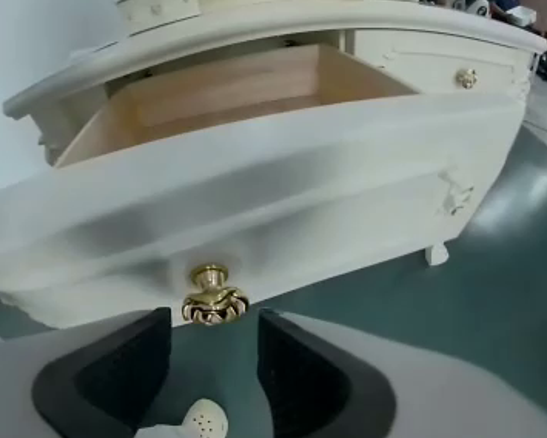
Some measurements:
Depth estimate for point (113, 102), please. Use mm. about 222 mm
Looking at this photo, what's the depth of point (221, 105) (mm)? about 315 mm
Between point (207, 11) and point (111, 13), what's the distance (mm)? about 287 mm
